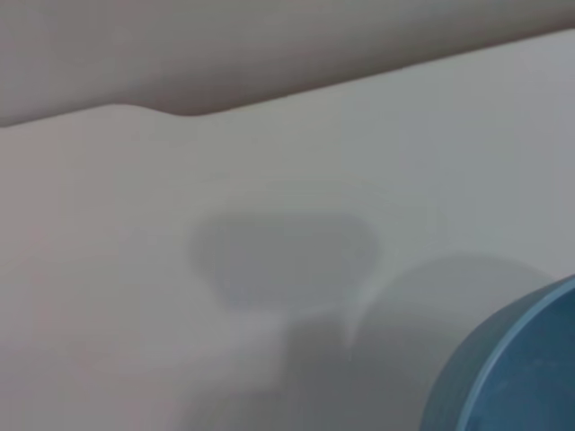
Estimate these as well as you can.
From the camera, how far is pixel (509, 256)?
That's 304 millimeters.
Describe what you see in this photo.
A plain, pale surface fills most of the view, with soft grey shadows falling across it. A blue, round-rimmed container is partly visible in the lower right corner. Along the top, a greyish area meets the pale surface at a slanted edge with a small wavy bend.
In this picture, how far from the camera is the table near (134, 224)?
Depth: 321 millimeters.
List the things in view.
a blue round-rimmed container, a pale surface
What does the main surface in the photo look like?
It is a plain, smooth, whitish surface with soft shadows on it.
